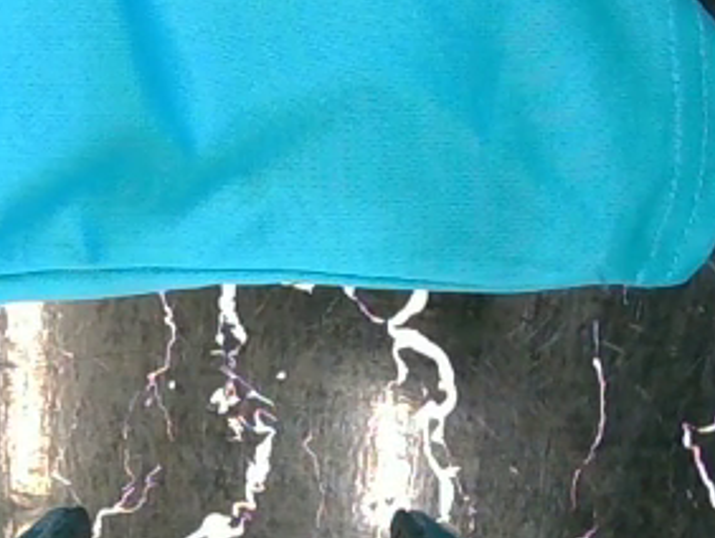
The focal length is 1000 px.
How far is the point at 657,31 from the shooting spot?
240 mm

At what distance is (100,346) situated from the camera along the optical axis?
0.915 feet

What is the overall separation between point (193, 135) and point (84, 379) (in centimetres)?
7.8

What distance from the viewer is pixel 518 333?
10.91 inches

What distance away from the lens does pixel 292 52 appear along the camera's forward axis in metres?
0.251

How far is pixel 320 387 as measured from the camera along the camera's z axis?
0.280 m

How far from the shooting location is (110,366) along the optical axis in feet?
0.918

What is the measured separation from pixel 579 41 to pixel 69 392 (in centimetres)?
16.4

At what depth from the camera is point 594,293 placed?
275 mm

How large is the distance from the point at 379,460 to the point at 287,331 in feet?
0.151

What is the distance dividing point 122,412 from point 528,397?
4.54 inches

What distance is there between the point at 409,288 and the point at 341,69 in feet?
0.181

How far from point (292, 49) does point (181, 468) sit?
12.1 centimetres

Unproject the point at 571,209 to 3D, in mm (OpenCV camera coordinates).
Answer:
(49, -13, 242)

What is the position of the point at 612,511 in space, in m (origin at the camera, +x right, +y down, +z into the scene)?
(0.072, 0.069, 0.286)

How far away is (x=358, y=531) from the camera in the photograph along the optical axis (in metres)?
0.288

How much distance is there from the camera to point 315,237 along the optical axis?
25.2 centimetres

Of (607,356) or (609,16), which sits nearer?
(609,16)

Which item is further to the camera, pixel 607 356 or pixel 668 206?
pixel 607 356

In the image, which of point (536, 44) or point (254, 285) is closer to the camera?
point (536, 44)

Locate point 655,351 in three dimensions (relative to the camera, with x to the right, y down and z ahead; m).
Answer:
(0.080, 0.023, 0.278)
